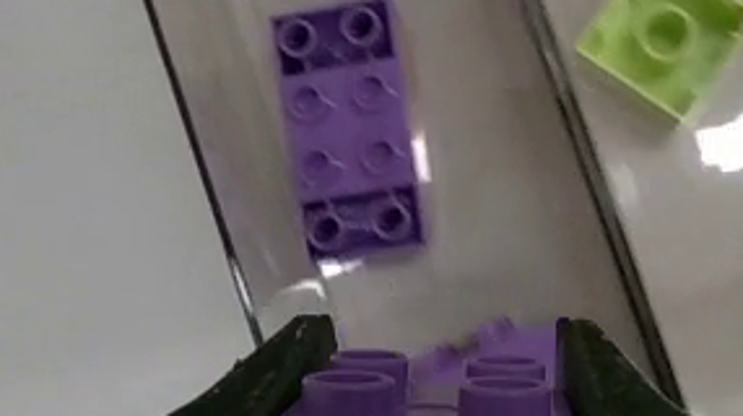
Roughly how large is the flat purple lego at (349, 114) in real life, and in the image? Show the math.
Actual size ≈ 6.1 cm
Edges: (332, 10), (373, 253)
Apparent size = √((373 − 332)² + (253 − 10)²) = 246 px
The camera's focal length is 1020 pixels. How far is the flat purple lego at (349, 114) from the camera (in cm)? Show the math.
Distance = focal length × actual size / apparent size = 1020 × 6.1 / 246 = 25.3 cm
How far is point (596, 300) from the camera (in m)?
0.263
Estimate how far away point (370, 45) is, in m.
0.247
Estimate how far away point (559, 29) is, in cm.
26.6
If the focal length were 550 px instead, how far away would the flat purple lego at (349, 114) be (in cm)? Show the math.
Distance = focal length × actual size / apparent size = 550 × 6.1 / 246 = 13.6 cm
